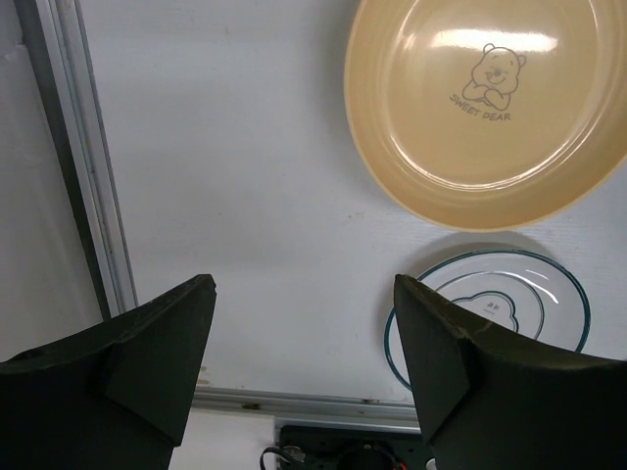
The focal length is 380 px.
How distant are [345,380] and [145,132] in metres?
0.30

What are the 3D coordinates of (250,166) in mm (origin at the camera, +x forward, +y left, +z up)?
(298, 51, 57)

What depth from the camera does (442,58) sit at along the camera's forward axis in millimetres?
247

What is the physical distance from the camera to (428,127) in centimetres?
26.6

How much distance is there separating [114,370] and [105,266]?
351 millimetres

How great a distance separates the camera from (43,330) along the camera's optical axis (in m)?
0.36

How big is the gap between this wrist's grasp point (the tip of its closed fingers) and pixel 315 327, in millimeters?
228

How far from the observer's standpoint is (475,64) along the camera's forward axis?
248mm

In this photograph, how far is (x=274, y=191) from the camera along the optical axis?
0.31 m

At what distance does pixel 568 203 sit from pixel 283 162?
0.20 metres

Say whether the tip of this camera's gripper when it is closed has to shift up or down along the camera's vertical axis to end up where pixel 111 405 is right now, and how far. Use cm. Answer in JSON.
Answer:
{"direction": "down", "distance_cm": 1.8}

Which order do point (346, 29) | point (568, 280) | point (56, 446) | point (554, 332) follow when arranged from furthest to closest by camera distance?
point (554, 332), point (568, 280), point (346, 29), point (56, 446)

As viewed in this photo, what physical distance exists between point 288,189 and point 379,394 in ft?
0.80

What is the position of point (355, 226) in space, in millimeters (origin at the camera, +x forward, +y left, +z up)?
(316, -32, 11)

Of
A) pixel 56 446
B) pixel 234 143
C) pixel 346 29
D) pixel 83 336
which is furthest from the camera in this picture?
pixel 234 143

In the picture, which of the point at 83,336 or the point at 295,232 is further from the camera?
the point at 295,232

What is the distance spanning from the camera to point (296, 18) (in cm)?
25.0

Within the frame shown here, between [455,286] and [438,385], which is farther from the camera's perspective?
[455,286]

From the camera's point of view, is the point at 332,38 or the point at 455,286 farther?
the point at 455,286

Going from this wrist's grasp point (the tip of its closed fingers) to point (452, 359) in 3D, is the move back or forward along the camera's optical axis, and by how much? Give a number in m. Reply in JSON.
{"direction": "back", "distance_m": 0.065}

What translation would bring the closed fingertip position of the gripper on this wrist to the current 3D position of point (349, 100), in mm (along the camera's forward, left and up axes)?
(89, -26, 104)

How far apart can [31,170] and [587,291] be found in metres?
0.49

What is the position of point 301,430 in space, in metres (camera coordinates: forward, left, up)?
(0.439, 0.017, -0.219)

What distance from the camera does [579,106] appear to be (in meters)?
0.26

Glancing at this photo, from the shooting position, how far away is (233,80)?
0.887ft

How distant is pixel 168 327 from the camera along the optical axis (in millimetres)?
106

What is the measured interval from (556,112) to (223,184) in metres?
0.25
